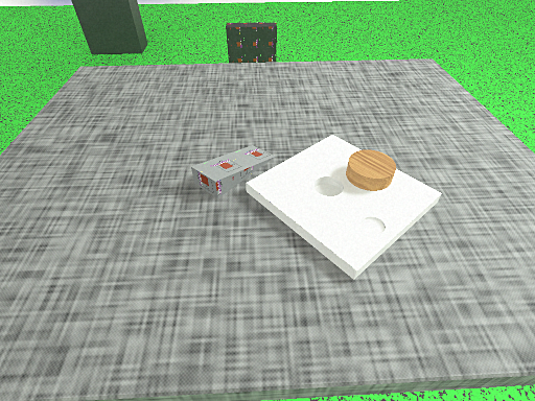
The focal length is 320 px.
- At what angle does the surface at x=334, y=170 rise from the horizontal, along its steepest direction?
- About 0°.
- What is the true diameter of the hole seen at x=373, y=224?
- About 0.9 inches.
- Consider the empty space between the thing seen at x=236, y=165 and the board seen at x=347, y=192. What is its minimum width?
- About 0.7 inches.
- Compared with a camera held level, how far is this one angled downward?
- About 45°.
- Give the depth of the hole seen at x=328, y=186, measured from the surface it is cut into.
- About 0.4 inches.
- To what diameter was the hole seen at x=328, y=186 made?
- About 1.3 inches.
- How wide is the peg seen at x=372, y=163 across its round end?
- About 2.1 inches.
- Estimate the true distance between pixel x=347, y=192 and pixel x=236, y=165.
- About 5.4 inches.
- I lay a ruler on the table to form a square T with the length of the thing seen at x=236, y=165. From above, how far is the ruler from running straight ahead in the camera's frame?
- About 50°.
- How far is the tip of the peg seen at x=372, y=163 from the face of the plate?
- About 0.7 inches.
